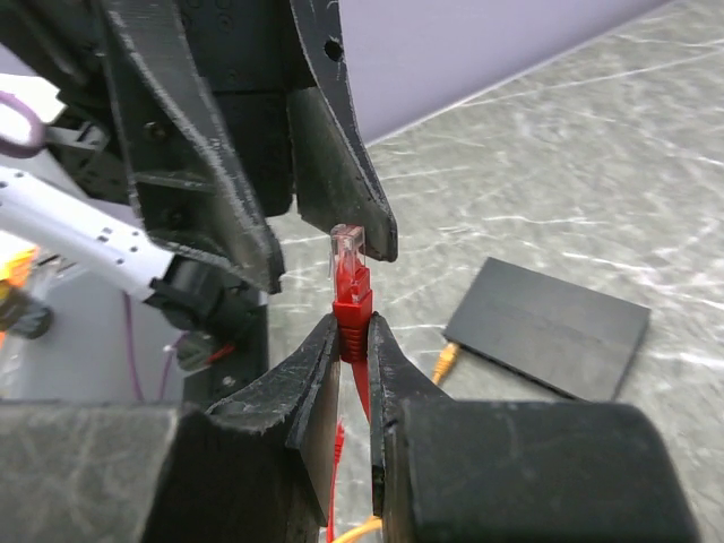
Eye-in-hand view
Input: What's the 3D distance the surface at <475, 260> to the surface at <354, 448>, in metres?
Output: 0.242 metres
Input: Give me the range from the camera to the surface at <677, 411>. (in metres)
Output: 0.356 metres
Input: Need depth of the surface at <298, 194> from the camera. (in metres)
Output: 0.187 metres
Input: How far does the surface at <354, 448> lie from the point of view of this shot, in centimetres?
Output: 44.7 centimetres
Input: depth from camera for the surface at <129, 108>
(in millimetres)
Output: 142 millimetres
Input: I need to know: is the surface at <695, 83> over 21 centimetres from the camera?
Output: yes
